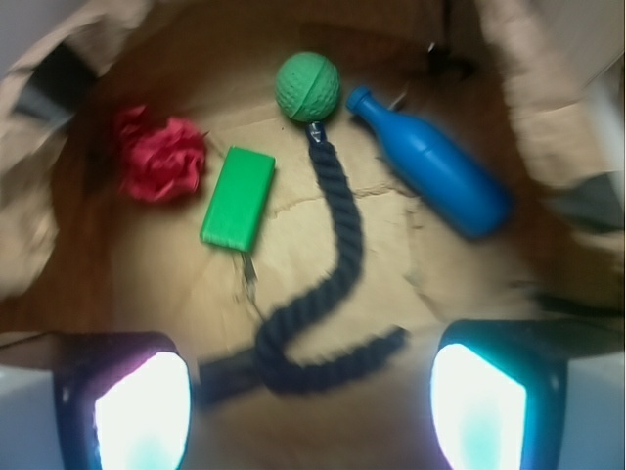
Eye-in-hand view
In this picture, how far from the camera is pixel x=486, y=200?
About 17.2 centimeters

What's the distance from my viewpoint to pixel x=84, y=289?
About 20.5 centimeters

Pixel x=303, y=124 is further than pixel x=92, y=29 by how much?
About 8.0 centimeters

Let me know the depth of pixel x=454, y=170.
About 17.7 centimeters

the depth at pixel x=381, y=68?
About 21.5 centimeters

